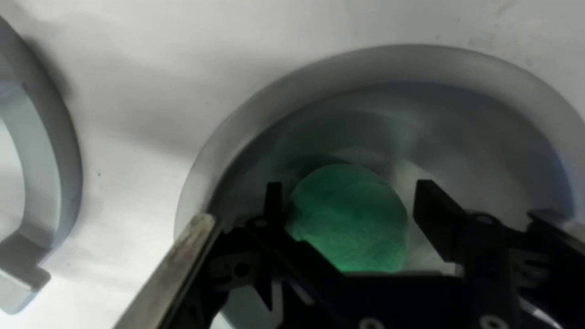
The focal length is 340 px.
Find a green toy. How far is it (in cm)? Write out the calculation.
Position in the image: (349, 216)
Edge pixels: (287, 214), (408, 221)
Apparent size = √((408 − 287)² + (221 − 214)²) = 121 px
Physical size ≈ 4.9 cm
Distance from the camera = focal length × physical size / apparent size = 340 × 4.9 / 121 = 13.8 cm
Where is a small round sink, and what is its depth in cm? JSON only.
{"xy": [411, 64], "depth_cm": 12.2}
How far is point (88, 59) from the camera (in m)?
0.121
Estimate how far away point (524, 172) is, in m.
0.139
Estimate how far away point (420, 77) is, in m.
0.125
